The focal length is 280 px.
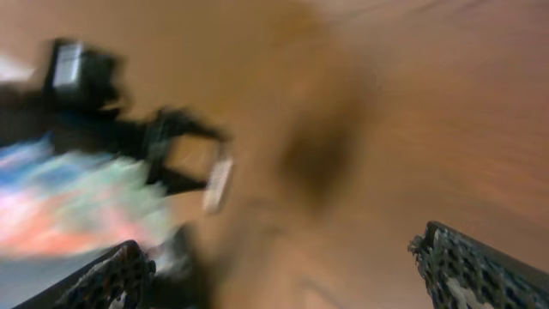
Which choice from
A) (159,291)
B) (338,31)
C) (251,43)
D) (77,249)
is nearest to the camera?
(159,291)

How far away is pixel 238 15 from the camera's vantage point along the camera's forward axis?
86.0cm

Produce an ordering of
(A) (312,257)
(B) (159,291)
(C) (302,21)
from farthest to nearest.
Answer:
(C) (302,21) → (B) (159,291) → (A) (312,257)

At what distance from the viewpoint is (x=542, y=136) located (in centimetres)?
26.6

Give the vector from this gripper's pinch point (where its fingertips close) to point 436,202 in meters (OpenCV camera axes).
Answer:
(0.179, 0.019, 0.206)

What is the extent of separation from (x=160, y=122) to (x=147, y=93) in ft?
1.97

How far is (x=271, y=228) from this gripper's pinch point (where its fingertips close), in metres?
0.38

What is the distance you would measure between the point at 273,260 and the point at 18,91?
38.3 cm

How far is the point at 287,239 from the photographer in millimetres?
425

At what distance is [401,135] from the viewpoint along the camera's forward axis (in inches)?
14.94

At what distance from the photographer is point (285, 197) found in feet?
1.57

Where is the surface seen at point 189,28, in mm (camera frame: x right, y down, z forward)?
(-247, -371, 828)

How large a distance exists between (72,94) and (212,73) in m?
0.64

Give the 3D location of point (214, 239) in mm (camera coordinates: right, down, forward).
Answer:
(-115, 173, 559)

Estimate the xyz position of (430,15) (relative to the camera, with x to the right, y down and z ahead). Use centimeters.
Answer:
(26.5, -22.9, 46.2)

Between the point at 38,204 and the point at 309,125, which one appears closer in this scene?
the point at 309,125

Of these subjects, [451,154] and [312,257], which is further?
[312,257]

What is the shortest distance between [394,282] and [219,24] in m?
0.82

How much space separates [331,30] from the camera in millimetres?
679

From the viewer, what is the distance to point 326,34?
68.7cm

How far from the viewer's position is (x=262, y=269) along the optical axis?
0.43 m

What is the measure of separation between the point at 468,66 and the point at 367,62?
18.2cm

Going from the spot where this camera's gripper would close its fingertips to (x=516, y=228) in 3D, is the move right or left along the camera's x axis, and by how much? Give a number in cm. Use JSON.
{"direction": "right", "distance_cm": 21.6}

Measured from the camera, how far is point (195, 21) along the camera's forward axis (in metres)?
0.83

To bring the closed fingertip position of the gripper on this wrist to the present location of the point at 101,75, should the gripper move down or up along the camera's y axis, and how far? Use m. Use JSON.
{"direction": "up", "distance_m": 0.119}

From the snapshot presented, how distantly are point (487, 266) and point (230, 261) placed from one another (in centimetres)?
46.9

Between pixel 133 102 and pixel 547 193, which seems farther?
pixel 133 102
